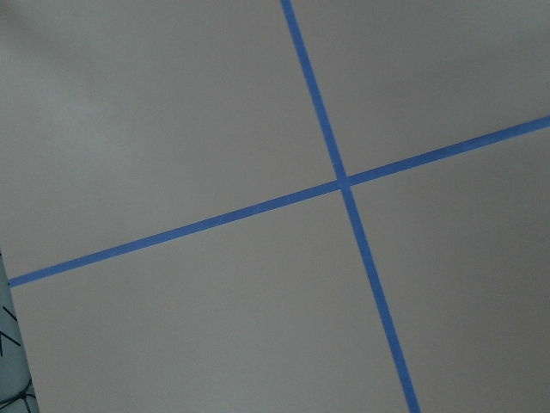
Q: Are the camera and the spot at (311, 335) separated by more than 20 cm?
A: Yes.
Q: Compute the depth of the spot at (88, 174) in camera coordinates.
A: Approximately 45.0 cm.
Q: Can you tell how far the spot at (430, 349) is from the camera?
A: Approximately 38.4 cm.
